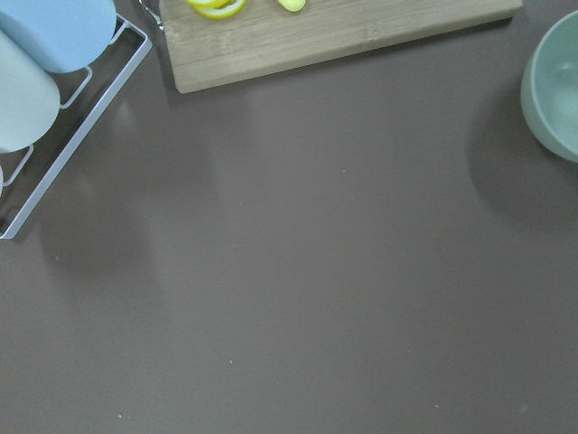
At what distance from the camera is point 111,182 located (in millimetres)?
389

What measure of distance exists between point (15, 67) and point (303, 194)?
237 millimetres

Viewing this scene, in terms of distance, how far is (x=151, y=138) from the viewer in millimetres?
392

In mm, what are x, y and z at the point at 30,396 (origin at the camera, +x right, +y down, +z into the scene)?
(-233, 159, 375)

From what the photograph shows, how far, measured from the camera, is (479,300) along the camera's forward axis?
38.0 centimetres

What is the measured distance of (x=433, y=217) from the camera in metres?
0.386

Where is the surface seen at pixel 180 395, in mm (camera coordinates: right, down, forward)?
(-97, 157, 374)

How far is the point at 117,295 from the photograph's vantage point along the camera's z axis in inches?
15.02

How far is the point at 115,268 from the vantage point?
383 mm

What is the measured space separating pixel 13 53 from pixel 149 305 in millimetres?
221

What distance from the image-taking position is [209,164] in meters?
0.390

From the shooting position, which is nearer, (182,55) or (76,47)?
(76,47)

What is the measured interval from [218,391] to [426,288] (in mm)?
209

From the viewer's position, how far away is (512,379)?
37.4 cm

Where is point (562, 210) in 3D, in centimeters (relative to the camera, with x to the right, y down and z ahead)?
(25.1, -0.9, 38.6)

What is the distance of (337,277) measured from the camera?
382 mm

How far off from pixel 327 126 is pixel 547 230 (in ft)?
0.734

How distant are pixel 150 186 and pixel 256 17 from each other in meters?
0.183

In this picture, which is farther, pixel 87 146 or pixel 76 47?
pixel 87 146

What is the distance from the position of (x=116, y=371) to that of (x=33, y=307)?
95 mm
